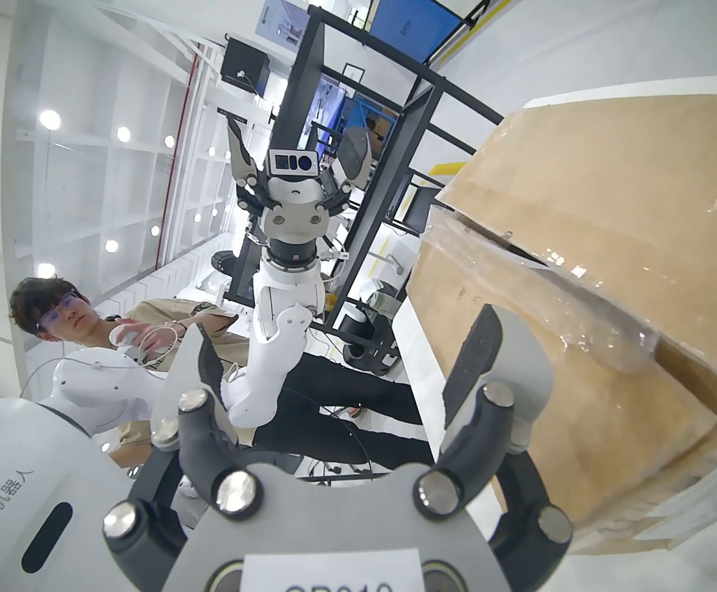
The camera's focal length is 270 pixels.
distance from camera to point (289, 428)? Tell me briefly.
I'd estimate 88.3 cm.
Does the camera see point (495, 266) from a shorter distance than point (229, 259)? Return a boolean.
True
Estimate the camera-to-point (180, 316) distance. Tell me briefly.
Maybe 92.4 cm.
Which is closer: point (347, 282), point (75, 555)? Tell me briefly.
Pretty sure it's point (75, 555).
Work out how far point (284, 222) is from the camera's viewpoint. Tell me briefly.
28.4 cm.
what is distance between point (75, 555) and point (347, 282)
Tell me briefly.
About 74.5 cm.
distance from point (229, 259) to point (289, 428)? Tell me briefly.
My estimate is 118.9 cm.
